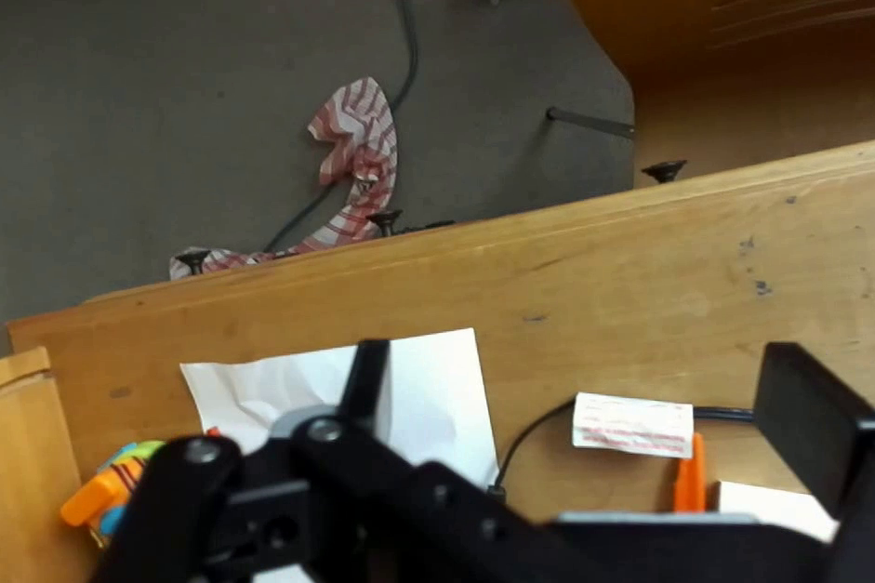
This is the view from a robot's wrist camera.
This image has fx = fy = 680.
<question>Actual length of the white tag at [635, 426], please. Give it in centimeters. Round it.</question>
<answer>Around 7 cm</answer>
<question>Could a parallel gripper set to 1 cm close around the white tag at [635, 426]? (Y/N)</question>
<answer>N</answer>
